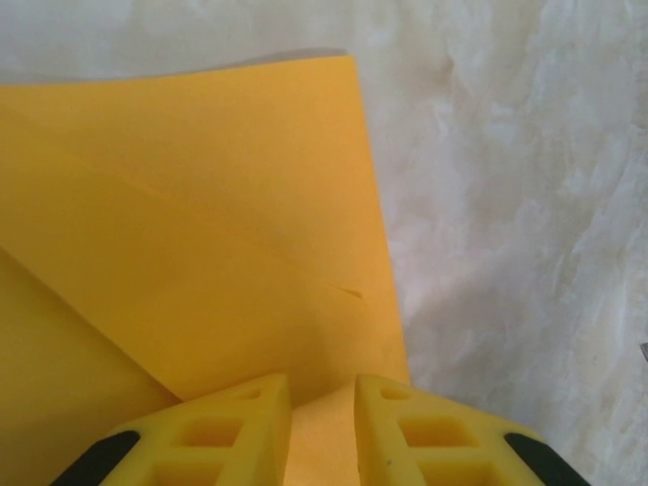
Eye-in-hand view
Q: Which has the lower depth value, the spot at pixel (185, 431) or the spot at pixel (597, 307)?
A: spot at pixel (185, 431)
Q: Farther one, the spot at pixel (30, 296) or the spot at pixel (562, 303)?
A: spot at pixel (562, 303)
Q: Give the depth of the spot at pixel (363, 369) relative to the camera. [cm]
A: 10.7
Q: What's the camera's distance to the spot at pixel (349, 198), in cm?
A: 9.9
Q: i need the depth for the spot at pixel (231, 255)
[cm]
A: 8.2
